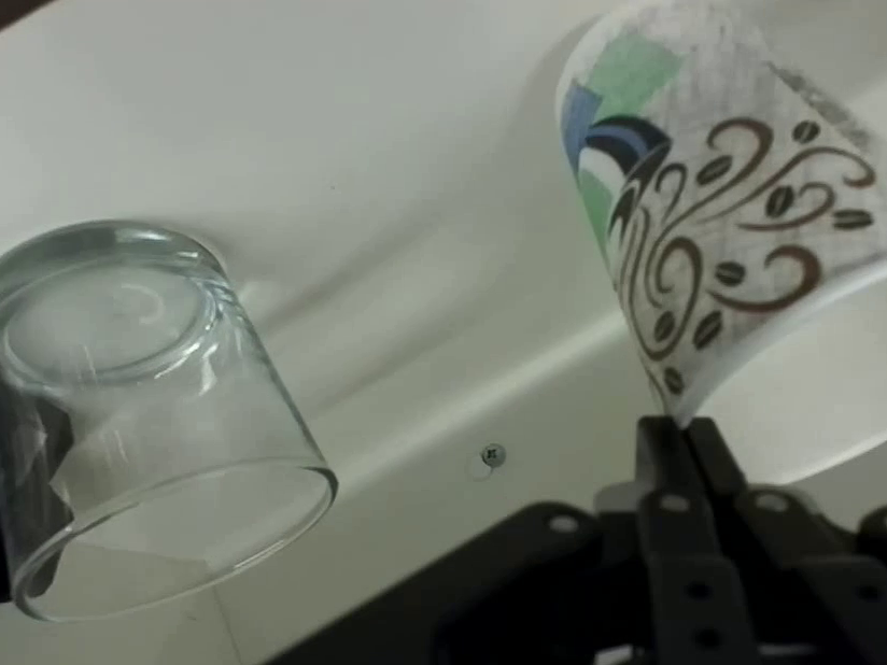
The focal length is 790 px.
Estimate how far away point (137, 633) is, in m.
0.362
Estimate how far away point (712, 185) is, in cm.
17.2
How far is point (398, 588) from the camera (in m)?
0.105
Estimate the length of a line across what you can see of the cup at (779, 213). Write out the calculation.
Actual size: about 7.2 cm
Endpoints: (648, 375), (855, 122)
Apparent size = sqrt((855 - 648)^2 + (375 - 122)^2) = 327 px
